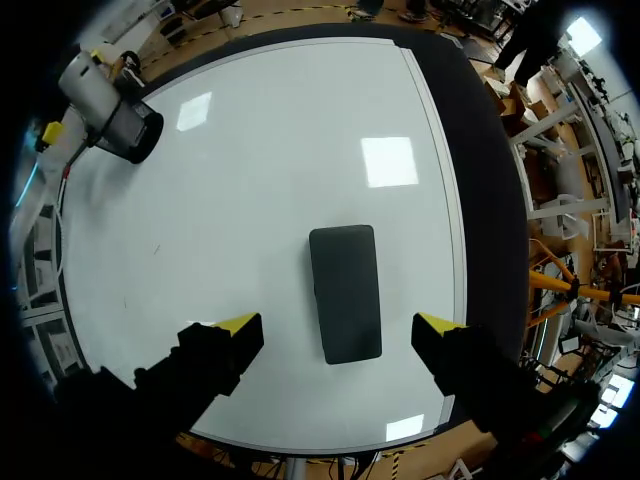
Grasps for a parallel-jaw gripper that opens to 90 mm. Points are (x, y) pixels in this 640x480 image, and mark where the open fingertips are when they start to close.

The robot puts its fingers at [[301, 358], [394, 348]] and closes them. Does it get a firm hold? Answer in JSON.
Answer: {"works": false, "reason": "off_balance"}

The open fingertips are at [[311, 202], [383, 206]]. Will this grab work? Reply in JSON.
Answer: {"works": false, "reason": "misses"}

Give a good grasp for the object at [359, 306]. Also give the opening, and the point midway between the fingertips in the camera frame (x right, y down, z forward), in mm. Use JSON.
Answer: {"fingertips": [[304, 294], [384, 286]], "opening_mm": 70, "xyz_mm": [10, 43, 177]}

